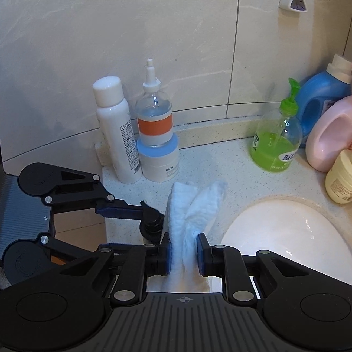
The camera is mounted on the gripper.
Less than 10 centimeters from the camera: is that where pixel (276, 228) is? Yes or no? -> No.
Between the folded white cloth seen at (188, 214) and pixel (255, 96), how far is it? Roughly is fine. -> 31 centimeters.
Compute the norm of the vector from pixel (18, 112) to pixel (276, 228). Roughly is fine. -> 48 centimeters.
